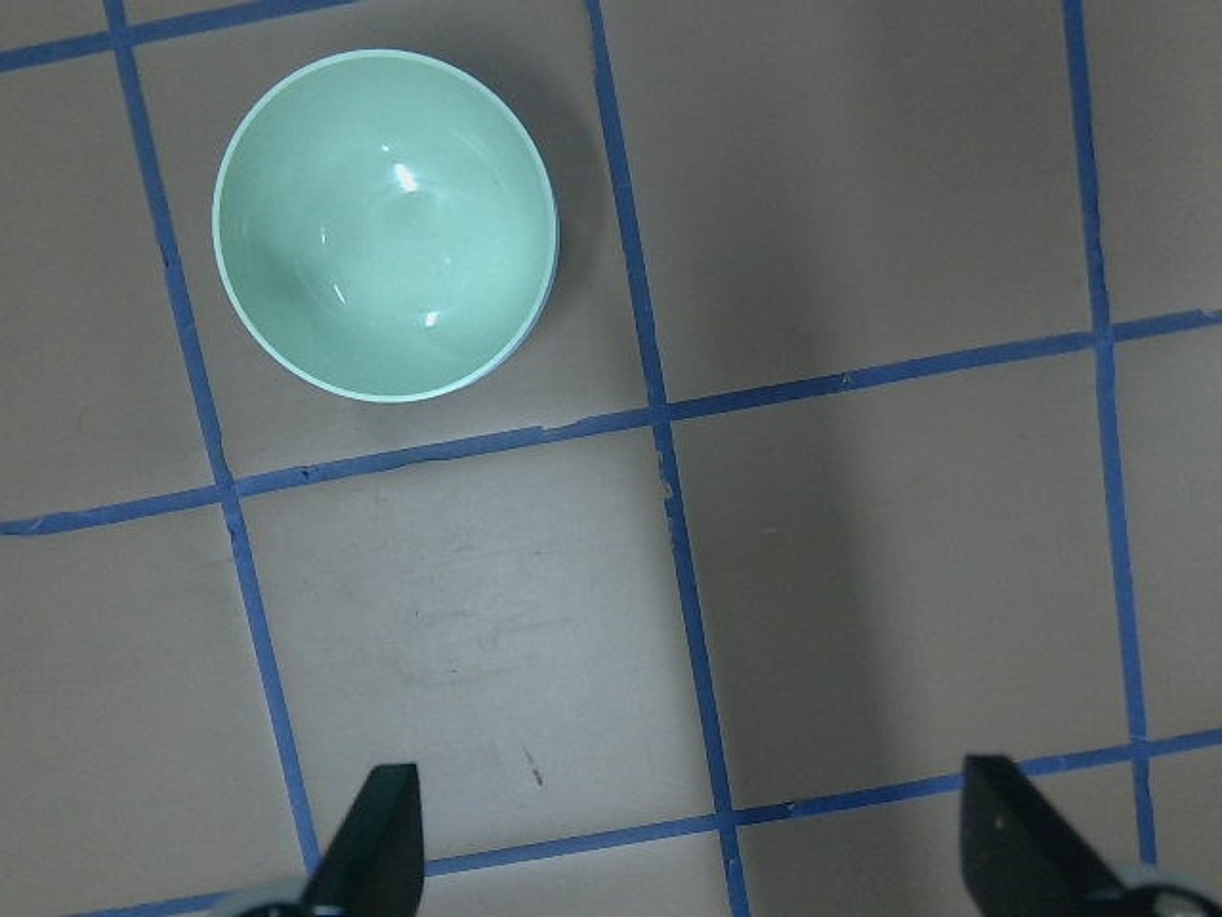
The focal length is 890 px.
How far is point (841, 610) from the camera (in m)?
0.50
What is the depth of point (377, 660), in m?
0.50
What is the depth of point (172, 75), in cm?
45.6
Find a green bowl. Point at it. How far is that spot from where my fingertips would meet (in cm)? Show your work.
Where the fingertips would meet: pixel (684, 779), depth ≈ 16.0 cm
Green bowl: pixel (384, 228), depth ≈ 45.5 cm
Forward = object depth - fingertip depth = 45.5 - 16.0 = 29.5 cm
Right of the fingertips ≈ -13.1 cm
Down from the fingertips ≈ -17.8 cm
Straight-line distance = sqrt(forward^2 + right^2 + down^2) = sqrt(29.5^2 + (-13.1)^2 + (-17.8)^2) = 36.9 cm
